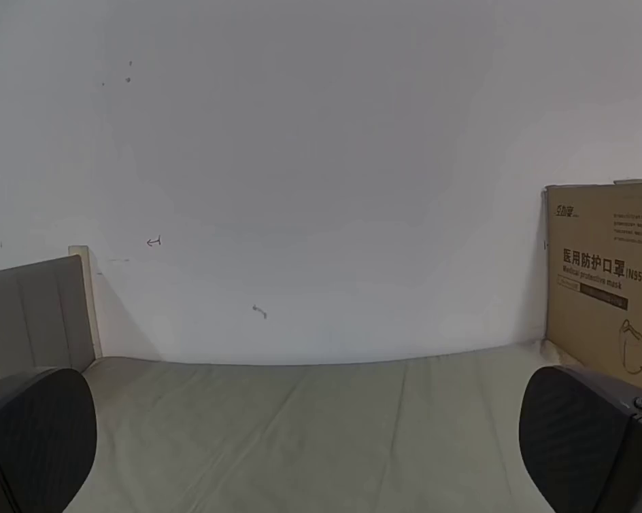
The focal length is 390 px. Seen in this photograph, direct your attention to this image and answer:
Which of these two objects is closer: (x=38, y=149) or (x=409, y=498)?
(x=409, y=498)

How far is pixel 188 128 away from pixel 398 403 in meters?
0.986

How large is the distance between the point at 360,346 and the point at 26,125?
1.430 metres

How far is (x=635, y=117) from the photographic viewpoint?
104.0cm

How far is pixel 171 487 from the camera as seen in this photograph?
59.3cm

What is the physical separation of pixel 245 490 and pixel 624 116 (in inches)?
61.56

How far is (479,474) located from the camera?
0.593 meters

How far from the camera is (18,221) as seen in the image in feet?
3.803

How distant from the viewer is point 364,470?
65.5 centimetres

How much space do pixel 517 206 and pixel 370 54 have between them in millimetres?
665

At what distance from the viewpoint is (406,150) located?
1.095 meters

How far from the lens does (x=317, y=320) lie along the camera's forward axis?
46.34 inches

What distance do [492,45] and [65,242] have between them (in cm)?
160.1

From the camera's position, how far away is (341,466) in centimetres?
67.3

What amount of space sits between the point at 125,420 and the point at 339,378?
1.866 feet

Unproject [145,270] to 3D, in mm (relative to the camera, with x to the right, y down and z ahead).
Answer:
(-564, 60, 1172)

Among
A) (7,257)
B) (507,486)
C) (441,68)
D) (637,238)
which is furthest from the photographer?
(7,257)

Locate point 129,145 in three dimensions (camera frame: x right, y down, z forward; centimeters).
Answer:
(-62.6, -34.1, 111.3)

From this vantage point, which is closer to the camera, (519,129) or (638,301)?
(638,301)

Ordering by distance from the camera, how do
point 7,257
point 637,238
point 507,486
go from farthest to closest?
point 7,257 > point 637,238 > point 507,486

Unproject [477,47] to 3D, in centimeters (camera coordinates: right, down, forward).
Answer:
(50.9, -64.2, 103.3)

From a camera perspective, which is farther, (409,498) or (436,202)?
(436,202)

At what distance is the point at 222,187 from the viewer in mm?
1127
